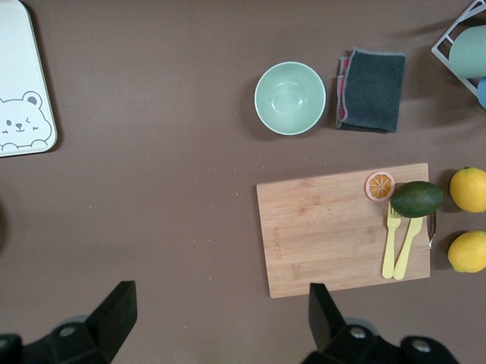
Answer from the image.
estimated width of the blue bowl at pixel (291, 91) (inches)	4.7
the blue bowl at pixel (291, 91) z distance from camera (inches)	20.7
the wooden cutting board at pixel (324, 230) z-depth (inches)	22.5
